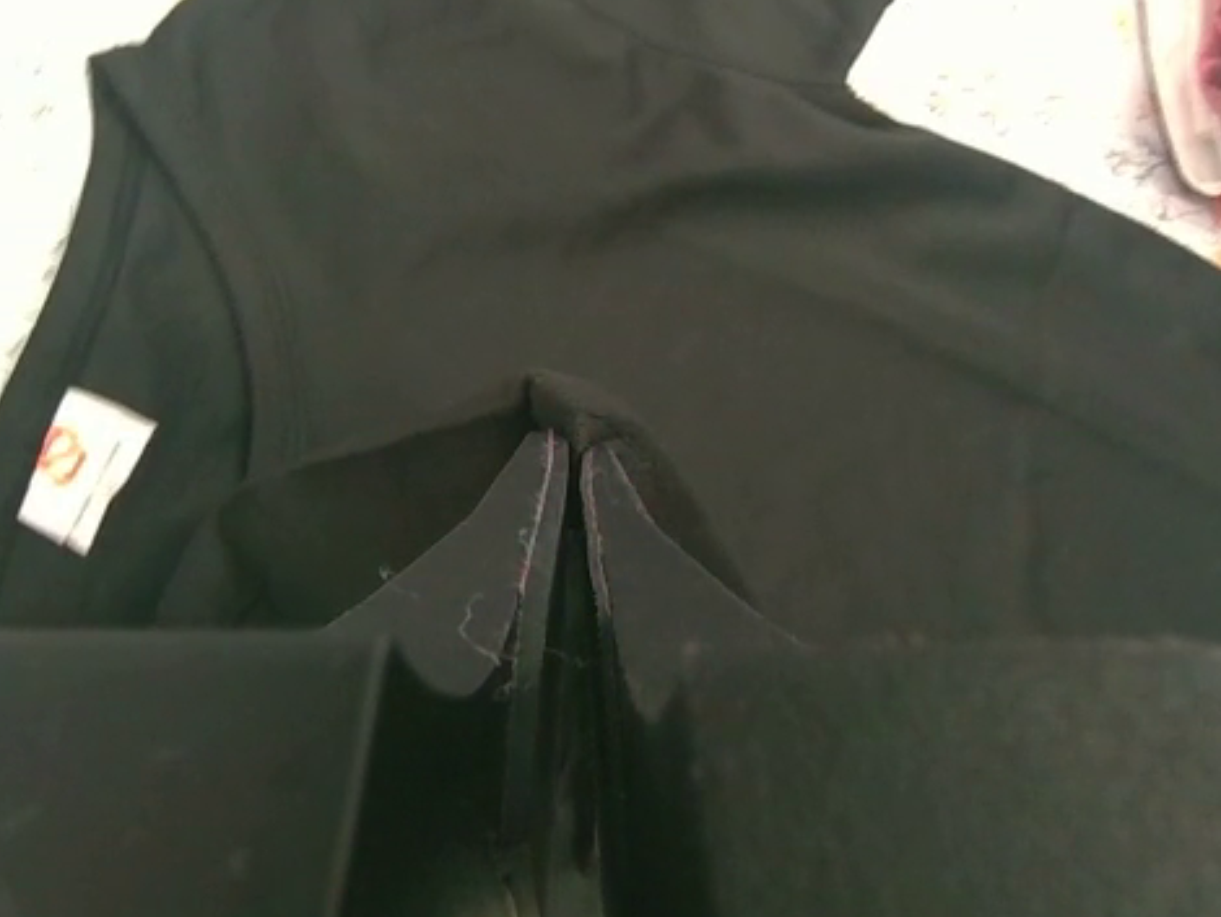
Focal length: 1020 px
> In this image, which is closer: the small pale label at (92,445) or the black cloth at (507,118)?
small pale label
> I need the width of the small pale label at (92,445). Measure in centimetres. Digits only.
1.9
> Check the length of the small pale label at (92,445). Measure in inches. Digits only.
1.3
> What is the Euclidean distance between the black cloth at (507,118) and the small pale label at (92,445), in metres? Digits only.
0.153
